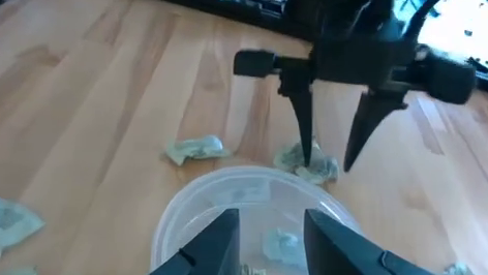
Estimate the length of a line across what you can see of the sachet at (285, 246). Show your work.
True span: about 2.4 cm
Opposite edges: (281, 263), (290, 233)
Span in pixels = sqrt((290 - 281)^2 + (263 - 233)^2) = 31 px
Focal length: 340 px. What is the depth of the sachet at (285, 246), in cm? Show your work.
Depth = focal length * true span / span in pixels = 340 * 2.4 / 31 = 26.3 cm
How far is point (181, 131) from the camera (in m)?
0.31
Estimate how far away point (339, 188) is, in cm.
31.6
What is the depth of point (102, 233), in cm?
22.9
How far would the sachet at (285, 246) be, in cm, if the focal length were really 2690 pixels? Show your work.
Depth = focal length * true span / span in pixels = 2690 * 2.4 / 31 = 208.3 cm
